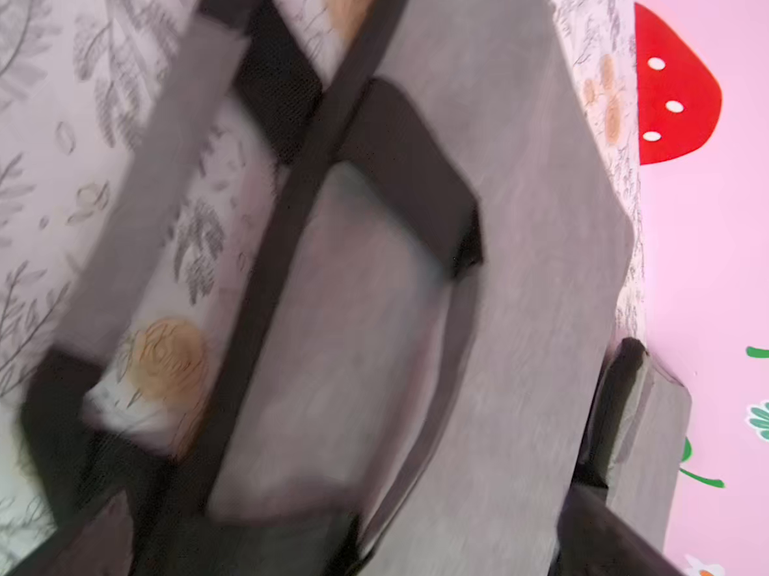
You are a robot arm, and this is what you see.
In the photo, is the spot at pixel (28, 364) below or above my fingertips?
above
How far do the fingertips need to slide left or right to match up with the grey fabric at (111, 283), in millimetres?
left: 77 mm
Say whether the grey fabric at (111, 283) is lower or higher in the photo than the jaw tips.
higher
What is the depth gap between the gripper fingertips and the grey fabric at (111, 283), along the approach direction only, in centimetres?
5.9 cm
